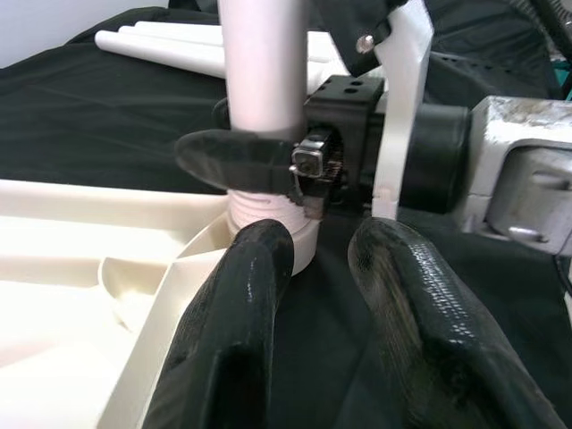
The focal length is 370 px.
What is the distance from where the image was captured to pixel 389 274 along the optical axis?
0.072m

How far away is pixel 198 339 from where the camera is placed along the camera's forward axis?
0.059 metres

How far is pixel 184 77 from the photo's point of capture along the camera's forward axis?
18.36 inches

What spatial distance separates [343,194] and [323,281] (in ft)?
0.262

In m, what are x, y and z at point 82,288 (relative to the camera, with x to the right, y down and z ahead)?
(-0.119, 0.044, 0.211)

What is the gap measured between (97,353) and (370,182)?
0.156 meters

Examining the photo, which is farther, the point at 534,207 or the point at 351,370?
the point at 351,370

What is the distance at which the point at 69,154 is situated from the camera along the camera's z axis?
33.6cm

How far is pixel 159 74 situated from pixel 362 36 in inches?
16.49

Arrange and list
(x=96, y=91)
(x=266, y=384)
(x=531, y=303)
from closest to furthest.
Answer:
(x=266, y=384), (x=531, y=303), (x=96, y=91)

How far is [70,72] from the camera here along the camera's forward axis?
1.586 ft

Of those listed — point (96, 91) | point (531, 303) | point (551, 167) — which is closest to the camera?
point (551, 167)

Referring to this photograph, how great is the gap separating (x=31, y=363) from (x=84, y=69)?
0.440m

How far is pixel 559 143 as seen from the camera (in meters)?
0.121

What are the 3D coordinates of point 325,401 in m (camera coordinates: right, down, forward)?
(0.019, 0.093, 0.179)

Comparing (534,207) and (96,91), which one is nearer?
(534,207)

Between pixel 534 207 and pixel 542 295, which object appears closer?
pixel 534 207

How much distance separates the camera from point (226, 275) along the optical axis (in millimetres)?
69

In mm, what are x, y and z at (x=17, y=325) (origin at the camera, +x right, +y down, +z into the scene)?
(-144, 60, 194)

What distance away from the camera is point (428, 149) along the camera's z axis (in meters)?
0.146

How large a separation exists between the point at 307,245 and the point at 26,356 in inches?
6.19

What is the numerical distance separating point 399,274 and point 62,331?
19.2cm

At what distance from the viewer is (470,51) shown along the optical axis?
0.535 m
